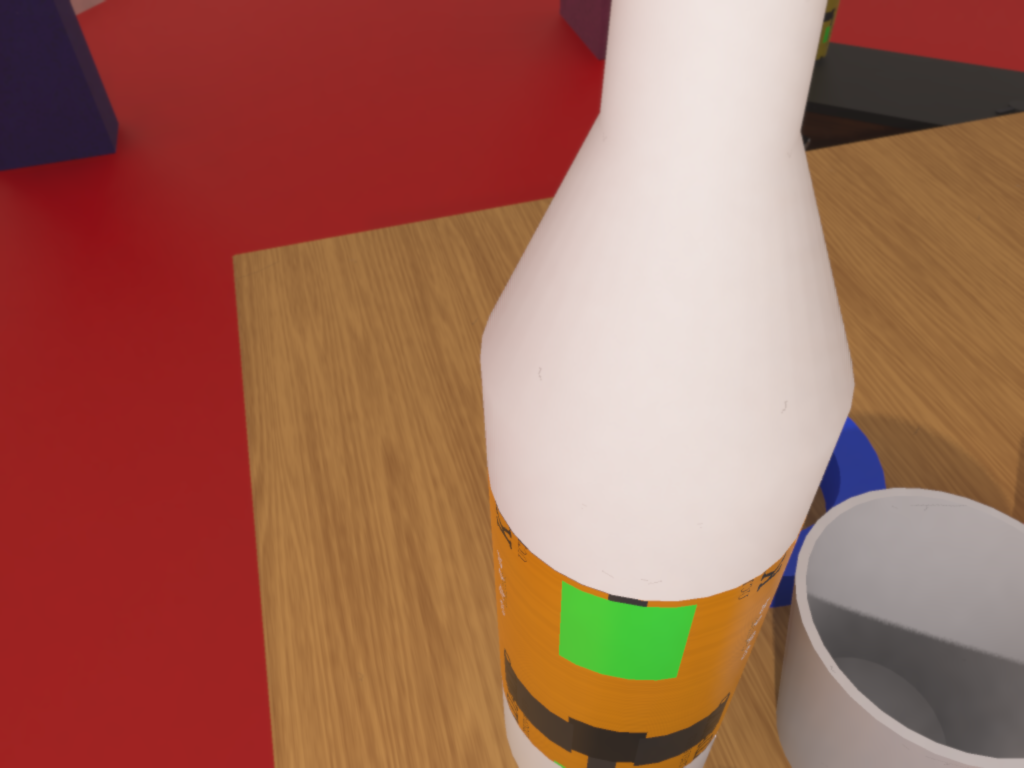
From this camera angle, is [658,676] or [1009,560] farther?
[1009,560]

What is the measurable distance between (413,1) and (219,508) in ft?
6.485

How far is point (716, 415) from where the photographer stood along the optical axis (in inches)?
5.39

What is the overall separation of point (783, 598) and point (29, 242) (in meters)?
1.847

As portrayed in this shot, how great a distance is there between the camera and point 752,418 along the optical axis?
0.454ft

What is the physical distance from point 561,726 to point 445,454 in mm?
179

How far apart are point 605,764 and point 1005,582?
0.459 ft

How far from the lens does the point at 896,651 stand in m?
0.302

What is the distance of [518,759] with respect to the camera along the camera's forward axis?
11.20 inches

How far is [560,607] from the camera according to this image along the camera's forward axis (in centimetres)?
18.4

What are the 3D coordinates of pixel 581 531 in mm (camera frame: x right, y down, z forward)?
(14, 29, 159)

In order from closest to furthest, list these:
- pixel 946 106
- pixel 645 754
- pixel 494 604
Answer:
pixel 645 754 < pixel 494 604 < pixel 946 106

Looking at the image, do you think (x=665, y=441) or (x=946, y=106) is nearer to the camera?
(x=665, y=441)

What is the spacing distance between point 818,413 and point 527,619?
9.2 centimetres

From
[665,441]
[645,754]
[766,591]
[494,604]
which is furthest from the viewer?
[494,604]

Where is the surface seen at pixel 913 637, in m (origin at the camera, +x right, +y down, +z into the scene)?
(0.145, 0.092, 0.294)

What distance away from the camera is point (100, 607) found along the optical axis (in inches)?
44.30

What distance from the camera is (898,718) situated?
295mm

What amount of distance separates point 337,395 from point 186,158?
177.6 centimetres

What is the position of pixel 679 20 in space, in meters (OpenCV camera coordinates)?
(0.022, -0.048, 0.108)

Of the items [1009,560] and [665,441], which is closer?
[665,441]

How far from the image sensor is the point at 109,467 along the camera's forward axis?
1.298 meters

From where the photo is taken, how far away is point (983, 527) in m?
0.257
